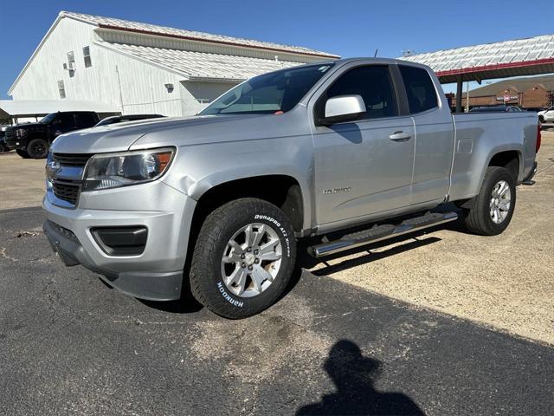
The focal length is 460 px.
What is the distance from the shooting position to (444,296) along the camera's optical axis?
375cm

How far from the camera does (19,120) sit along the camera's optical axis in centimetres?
3203

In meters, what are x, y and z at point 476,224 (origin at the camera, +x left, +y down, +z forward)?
(-2.30, 0.19, 5.31)

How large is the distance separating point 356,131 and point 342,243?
94 cm

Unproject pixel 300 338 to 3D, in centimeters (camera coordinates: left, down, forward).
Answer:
(-16, 89, 315)

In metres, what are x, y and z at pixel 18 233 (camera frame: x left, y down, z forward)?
(3.45, 0.34, 6.16)

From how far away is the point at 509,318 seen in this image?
334cm

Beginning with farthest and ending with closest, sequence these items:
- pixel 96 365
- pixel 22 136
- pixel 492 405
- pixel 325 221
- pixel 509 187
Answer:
1. pixel 22 136
2. pixel 509 187
3. pixel 325 221
4. pixel 96 365
5. pixel 492 405

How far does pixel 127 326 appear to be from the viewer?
337cm

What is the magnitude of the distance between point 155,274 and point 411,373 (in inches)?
66.7

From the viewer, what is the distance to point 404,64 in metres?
4.64

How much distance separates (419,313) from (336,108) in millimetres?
1673

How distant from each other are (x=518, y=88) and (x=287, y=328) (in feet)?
266

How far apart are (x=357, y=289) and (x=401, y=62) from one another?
2.32 meters

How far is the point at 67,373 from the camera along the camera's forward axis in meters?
2.77

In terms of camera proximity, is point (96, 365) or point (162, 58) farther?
point (162, 58)

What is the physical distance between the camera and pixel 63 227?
3281 mm

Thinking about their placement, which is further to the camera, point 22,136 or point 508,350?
point 22,136

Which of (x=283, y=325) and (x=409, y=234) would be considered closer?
(x=283, y=325)

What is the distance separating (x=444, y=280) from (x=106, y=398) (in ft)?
9.56

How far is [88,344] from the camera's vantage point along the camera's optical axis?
3.12 metres

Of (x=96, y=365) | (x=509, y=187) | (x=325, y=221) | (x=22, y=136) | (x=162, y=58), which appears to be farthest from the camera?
(x=162, y=58)

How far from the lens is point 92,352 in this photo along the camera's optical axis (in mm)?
3016
